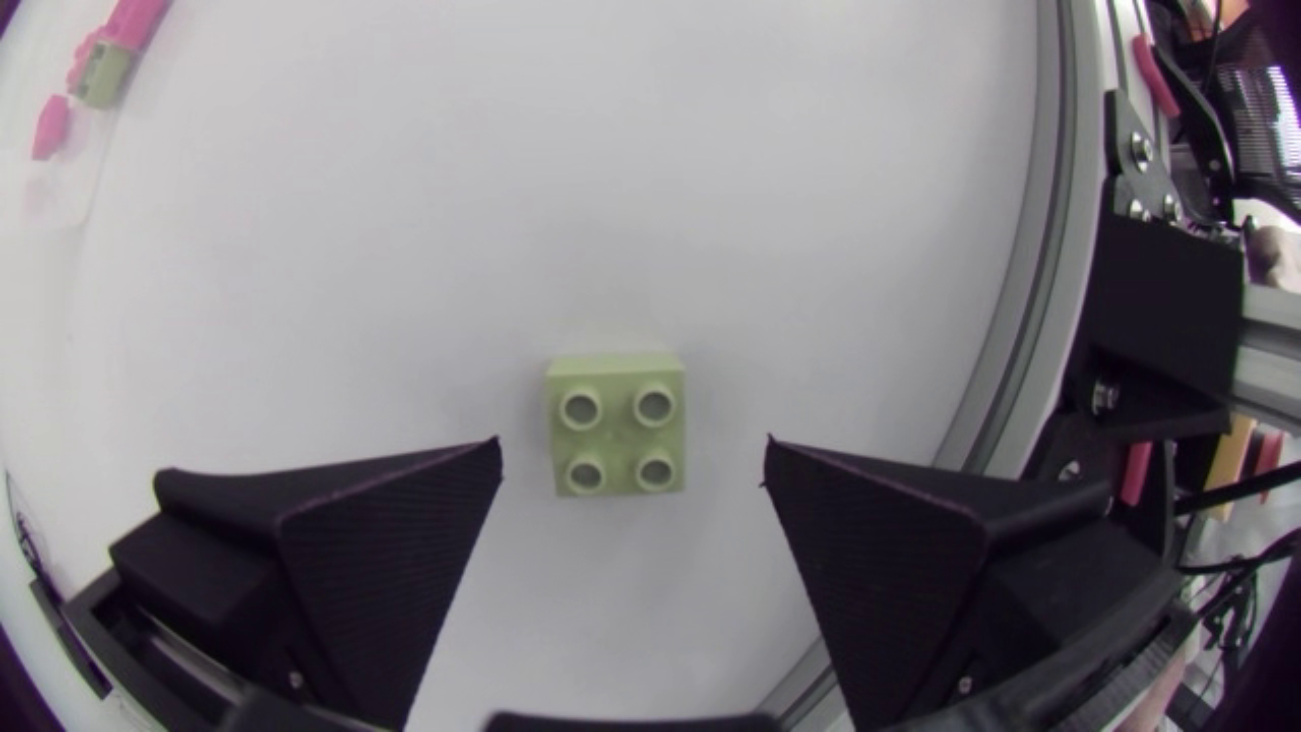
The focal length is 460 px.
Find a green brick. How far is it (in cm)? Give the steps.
Pixel: (616, 397)
Edge pixels: (549, 424), (684, 424)
Span in pixels = 684 - 549 = 135 px
Actual span ≈ 3.0 cm
Depth = focal length · actual span / span in pixels = 460 · 3.0 / 135 = 10.2 cm
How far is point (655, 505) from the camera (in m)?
0.13
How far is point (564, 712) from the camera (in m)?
0.14
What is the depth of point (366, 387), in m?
0.12
